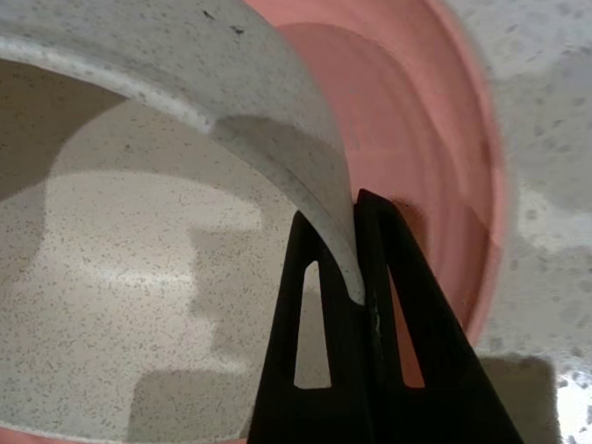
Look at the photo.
Q1. From where this photo was taken, how far away is the surface at [131, 290]?
A1. Estimated at 7.0 inches.

Q2. Do you see a pink plate anywhere? (Y/N)
A2. Y.

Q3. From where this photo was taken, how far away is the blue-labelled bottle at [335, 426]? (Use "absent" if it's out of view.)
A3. absent

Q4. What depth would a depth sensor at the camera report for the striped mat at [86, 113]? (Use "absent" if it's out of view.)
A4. absent

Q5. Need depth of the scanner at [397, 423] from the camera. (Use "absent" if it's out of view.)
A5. absent

